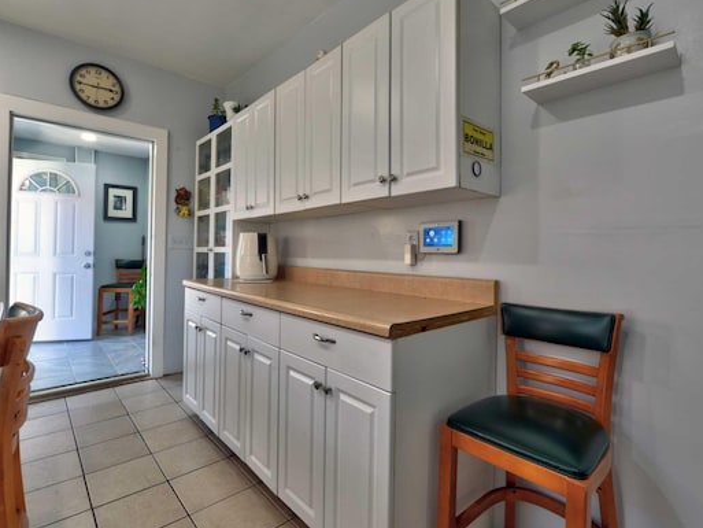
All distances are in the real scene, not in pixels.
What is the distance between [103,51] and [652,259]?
12.3ft

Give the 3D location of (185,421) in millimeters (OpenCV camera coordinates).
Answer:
(-1102, 1050, 2329)

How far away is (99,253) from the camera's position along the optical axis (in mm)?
4997

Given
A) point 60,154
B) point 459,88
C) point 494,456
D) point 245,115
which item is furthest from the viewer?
point 60,154

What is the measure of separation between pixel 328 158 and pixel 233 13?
1401 millimetres

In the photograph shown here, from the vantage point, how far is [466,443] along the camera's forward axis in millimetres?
1053

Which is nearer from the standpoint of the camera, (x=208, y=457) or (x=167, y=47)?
(x=208, y=457)

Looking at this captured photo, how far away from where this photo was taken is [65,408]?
8.21 ft

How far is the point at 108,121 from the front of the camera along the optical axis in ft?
9.38

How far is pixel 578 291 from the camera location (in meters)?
1.27

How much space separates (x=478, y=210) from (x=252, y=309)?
110cm

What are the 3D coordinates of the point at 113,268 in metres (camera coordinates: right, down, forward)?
(-3.42, 0.07, 5.10)

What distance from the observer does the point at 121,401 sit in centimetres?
263

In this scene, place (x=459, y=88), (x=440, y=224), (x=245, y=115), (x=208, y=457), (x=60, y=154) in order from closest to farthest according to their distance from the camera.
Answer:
(x=459, y=88) < (x=440, y=224) < (x=208, y=457) < (x=245, y=115) < (x=60, y=154)

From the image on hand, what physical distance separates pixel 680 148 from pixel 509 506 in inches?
54.4

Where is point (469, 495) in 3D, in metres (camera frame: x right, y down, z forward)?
(0.44, 0.86, 1.29)

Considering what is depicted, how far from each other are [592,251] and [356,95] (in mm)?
1162

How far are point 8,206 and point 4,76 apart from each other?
2.91 ft

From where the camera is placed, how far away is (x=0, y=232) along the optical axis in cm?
244

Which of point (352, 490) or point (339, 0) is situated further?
point (339, 0)

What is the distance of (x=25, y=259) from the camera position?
13.4 ft

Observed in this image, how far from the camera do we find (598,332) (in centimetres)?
114

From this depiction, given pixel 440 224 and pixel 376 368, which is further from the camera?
pixel 440 224
